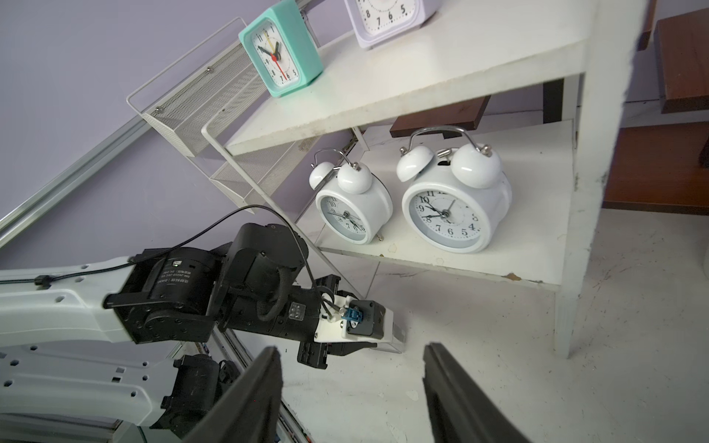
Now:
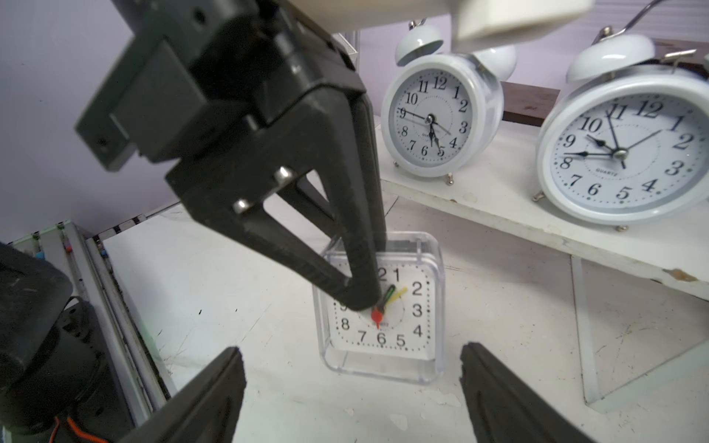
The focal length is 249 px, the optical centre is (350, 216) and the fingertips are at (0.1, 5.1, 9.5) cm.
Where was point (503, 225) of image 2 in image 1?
[412, 264]
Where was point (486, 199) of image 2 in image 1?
[402, 247]
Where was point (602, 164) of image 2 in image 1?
[444, 218]
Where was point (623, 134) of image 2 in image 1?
[441, 203]
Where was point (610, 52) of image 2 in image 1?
[409, 163]
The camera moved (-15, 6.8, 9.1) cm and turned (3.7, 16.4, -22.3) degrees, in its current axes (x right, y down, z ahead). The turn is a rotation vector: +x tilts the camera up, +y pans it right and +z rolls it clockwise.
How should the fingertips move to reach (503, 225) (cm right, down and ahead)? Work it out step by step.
In image 1: (412, 264)
Lens distortion: small
Without the rotation = (412, 264) rotated by (-3.7, -16.4, 22.3) degrees = (316, 286)
Disparity in x = 316 − 503 = -187 px
Pixels from centre = 316 − 350 = -34 px
Depth = (focal length × move right − pixels from centre × move ahead) ÷ disparity = (249 × (-15) − (-34) × 9.1) ÷ (-187) = (-3735 − (-309.4)) ÷ (-187) = -3425.6 ÷ (-187) = 18.3 cm
Right of the camera = (x − centre x) × depth ÷ focal length = (503 − 350) × 18.3 ÷ 249 = 11.2 cm
Down from the camera = (y − centre y) × depth ÷ focal length = (225 − 216) × 18.3 ÷ 249 = 0.7 cm
From the fingertips = (right, down, depth) − fingertips = (11.2, 0.7, 18.3) − (0.1, 5.1, 9.5) = (11.1, -4.4, 8.8) cm
Between the fingers? no
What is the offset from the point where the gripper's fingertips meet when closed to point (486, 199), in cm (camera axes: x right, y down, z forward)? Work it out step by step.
In image 1: (402, 247)
Lens distortion: small
Without the rotation = (402, 247) rotated by (-3.7, -16.4, 22.3) degrees = (313, 267)
Disparity in x = 313 − 486 = -173 px
Pixels from centre = 313 − 350 = -37 px
Depth = (focal length × move right − pixels from centre × move ahead) ÷ disparity = (249 × (-15) − (-37) × 9.1) ÷ (-173) = (-3735 − (-336.7)) ÷ (-173) = -3398.3 ÷ (-173) = 19.6 cm
Right of the camera = (x − centre x) × depth ÷ focal length = (486 − 350) × 19.6 ÷ 249 = 10.7 cm
Down from the camera = (y − centre y) × depth ÷ focal length = (199 − 216) × 19.6 ÷ 249 = -1.3 cm
From the fingertips = (right, down, depth) − fingertips = (10.7, -1.3, 19.6) − (0.1, 5.1, 9.5) = (10.6, -6.4, 10.1) cm
Between the fingers? no
